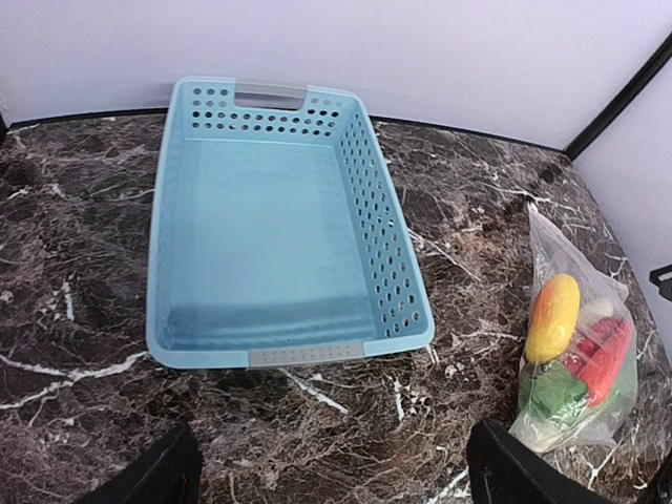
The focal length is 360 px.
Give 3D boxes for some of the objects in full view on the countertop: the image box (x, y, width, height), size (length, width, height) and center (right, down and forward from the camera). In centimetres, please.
light blue plastic basket: [147, 79, 287, 290], [29.2, 20.9, 8.4], [-5.7, -3.5, 32.9] cm

